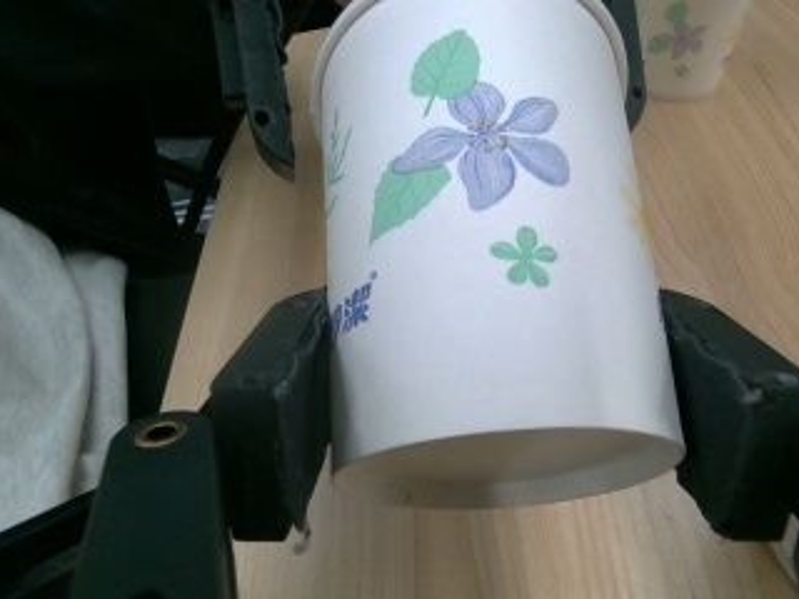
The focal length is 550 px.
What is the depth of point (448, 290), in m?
0.07
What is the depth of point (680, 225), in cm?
26.9
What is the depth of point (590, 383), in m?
0.07
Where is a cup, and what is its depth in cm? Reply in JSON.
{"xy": [505, 395], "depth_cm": 6.4}
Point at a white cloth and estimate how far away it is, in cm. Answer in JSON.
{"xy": [18, 305], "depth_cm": 28.0}
